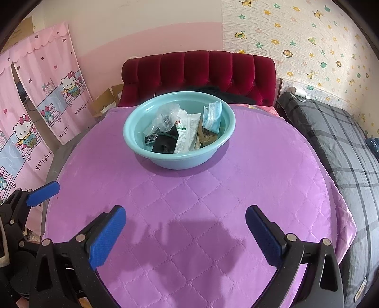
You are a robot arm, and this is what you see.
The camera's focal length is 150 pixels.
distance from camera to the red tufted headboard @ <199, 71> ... 35.7 inches.
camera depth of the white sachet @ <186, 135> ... 13.7 inches.
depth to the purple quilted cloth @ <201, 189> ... 12.3 inches.
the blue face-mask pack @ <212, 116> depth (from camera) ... 13.0 inches.
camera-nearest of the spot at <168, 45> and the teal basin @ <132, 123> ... The teal basin @ <132, 123>.
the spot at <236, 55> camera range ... 32.3 inches.
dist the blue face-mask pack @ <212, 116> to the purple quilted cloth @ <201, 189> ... 6.8 inches.
